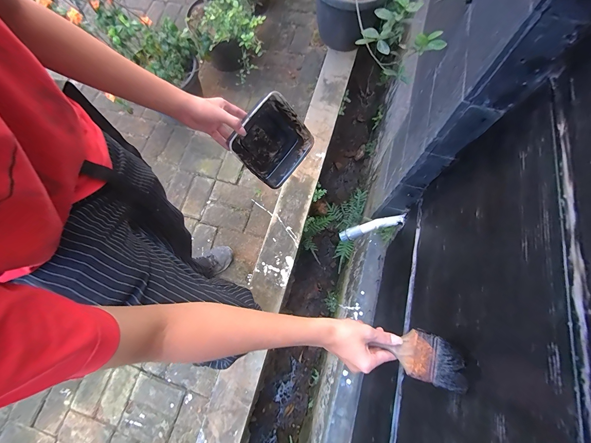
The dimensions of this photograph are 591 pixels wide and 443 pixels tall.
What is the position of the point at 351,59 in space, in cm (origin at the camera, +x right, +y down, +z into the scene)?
(26.6, -76.8, 126.2)

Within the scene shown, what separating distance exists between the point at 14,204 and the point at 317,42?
1.671 m

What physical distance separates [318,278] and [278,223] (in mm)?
672

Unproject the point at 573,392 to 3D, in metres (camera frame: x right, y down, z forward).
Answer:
(0.273, 0.168, 0.262)

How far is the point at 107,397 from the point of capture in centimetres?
104.1

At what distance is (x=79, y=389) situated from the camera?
1.050 metres

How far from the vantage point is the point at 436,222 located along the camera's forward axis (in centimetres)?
67.8

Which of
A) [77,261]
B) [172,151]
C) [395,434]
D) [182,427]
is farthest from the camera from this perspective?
[172,151]

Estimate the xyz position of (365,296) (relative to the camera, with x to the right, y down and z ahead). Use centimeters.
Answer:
(25.9, 27.5, 97.9)

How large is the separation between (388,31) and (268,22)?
1.234 m

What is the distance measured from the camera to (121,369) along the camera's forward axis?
1071 millimetres

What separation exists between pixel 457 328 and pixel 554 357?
0.187 meters

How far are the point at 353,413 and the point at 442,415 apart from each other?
20.76 inches

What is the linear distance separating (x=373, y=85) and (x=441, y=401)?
2118 mm

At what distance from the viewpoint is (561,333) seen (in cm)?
28.5

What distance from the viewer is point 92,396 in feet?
3.422

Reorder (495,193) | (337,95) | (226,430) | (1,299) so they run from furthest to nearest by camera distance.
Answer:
(337,95) > (226,430) > (495,193) > (1,299)

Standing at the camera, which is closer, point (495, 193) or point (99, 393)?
point (495, 193)

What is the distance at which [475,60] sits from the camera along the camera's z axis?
49.0cm

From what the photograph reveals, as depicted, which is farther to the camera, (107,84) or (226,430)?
(226,430)

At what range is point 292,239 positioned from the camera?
1010 millimetres

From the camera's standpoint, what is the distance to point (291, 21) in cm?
158.7

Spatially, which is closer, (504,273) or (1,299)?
(1,299)
